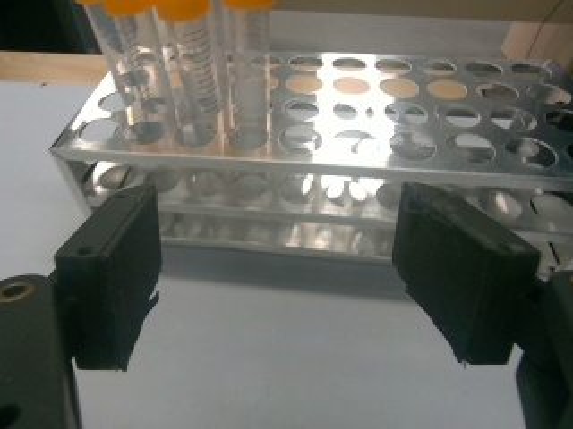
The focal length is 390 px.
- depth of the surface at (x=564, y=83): 208 mm
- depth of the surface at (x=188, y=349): 179 mm
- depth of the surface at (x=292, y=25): 2015 mm
